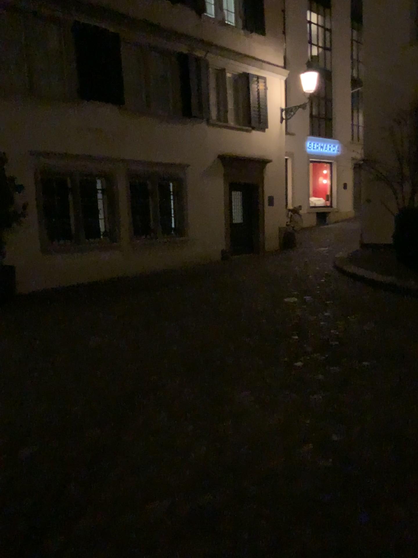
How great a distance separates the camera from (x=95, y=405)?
3.24m

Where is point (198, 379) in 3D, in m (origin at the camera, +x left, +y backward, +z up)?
(0.08, -3.59, -0.83)

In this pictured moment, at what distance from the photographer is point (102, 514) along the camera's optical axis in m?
2.09

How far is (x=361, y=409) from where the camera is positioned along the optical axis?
2.91 meters

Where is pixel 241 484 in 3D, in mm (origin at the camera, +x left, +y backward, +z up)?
(-164, -2227, -1027)

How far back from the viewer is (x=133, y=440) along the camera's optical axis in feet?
8.95

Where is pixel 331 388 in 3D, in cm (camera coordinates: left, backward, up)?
(-88, -327, -82)

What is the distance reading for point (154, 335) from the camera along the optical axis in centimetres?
489

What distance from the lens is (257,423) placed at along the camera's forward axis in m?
2.83

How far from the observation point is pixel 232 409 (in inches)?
119

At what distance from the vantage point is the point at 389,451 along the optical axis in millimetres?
2418

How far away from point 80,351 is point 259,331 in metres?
1.83

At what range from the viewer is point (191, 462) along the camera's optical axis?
2.45 m

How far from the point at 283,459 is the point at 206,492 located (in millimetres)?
468
